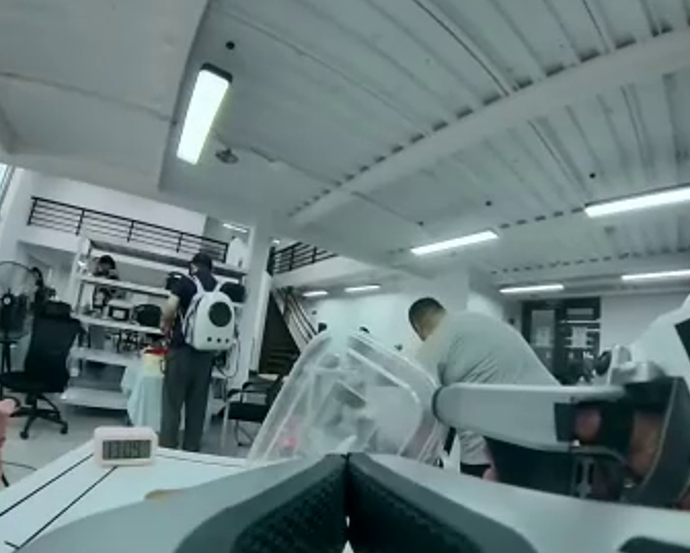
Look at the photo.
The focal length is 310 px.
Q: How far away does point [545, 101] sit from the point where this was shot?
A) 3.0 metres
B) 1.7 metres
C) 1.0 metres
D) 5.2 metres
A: B
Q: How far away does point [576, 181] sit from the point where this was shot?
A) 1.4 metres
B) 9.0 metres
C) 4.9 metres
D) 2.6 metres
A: D
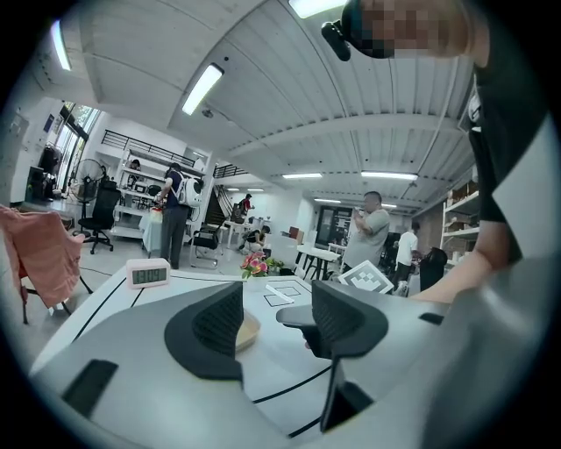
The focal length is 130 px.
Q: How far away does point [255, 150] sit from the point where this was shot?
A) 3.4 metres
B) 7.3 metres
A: A
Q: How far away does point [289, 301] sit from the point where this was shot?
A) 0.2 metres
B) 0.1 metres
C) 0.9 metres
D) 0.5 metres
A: D
